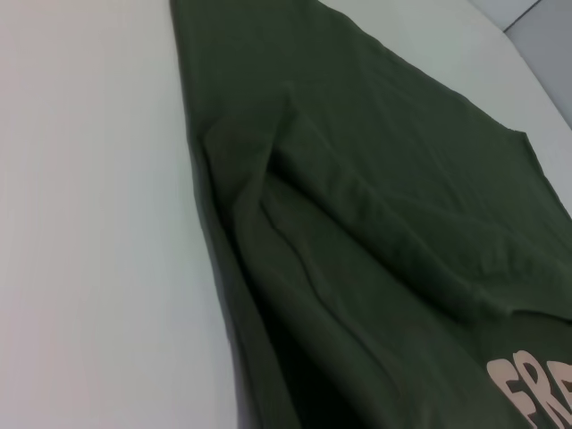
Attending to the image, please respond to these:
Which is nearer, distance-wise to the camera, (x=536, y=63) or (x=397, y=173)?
(x=397, y=173)

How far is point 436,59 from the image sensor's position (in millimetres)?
663

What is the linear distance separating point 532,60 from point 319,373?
3.513 ft

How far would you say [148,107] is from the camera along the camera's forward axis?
25.4 centimetres

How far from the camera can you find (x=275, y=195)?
27.0cm

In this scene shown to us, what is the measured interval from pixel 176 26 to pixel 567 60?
0.963m

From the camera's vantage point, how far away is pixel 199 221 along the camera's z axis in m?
0.232

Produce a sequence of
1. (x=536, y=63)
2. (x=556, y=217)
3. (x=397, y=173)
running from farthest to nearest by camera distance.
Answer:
(x=536, y=63) → (x=556, y=217) → (x=397, y=173)

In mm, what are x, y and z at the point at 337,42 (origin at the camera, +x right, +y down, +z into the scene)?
(49, -149, 463)

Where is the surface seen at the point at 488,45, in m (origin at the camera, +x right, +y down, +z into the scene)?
(0.361, -0.300, 0.953)

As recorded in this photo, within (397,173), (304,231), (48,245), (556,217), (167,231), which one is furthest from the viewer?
(556,217)

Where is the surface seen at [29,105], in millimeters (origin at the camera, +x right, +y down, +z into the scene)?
(-95, -43, 209)

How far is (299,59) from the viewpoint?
39.4cm

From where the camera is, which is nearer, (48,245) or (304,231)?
(48,245)

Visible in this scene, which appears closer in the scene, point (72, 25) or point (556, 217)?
point (72, 25)

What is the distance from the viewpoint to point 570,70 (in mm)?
1032

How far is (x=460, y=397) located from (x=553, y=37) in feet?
3.333

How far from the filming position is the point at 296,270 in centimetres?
23.9

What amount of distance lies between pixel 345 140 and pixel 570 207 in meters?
0.430

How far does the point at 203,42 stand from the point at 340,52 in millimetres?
171

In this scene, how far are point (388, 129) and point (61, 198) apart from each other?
28.9 cm

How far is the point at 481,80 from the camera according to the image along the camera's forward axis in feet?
2.483

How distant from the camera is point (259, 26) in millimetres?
382
